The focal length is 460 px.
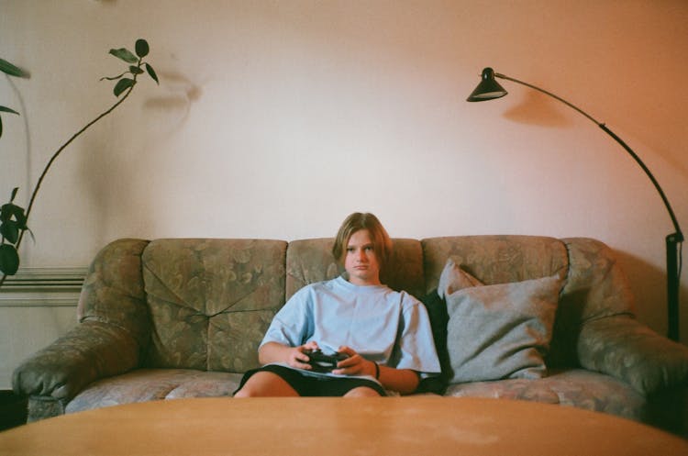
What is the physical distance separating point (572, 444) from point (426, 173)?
1.69 meters

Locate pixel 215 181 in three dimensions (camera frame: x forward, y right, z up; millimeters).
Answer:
(2361, -663, 241)

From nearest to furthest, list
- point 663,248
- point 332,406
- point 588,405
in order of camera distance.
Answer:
point 332,406
point 588,405
point 663,248

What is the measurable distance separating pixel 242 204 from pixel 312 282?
0.64 meters

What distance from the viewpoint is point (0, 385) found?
2361 mm

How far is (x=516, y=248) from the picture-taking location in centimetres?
202

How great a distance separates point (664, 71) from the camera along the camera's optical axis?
2297 mm

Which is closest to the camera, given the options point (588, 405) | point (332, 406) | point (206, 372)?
point (332, 406)

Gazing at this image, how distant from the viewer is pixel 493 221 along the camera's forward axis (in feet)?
7.63

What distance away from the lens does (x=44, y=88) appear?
7.85ft

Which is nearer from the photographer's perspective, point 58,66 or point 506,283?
point 506,283

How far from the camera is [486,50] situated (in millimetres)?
2318

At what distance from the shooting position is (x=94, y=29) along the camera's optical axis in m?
2.38

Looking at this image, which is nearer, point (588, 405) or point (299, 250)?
point (588, 405)

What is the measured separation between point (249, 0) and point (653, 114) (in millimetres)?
2118

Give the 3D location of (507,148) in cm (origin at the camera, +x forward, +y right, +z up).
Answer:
(233, 83, 40)

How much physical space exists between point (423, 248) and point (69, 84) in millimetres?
2000

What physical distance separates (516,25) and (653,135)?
2.90ft

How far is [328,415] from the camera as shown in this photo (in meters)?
0.92

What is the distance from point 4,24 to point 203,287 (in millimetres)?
1791

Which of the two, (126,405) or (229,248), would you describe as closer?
(126,405)

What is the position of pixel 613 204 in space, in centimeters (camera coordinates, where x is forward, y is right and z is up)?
(230, 135, 12)

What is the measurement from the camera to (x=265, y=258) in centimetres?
205
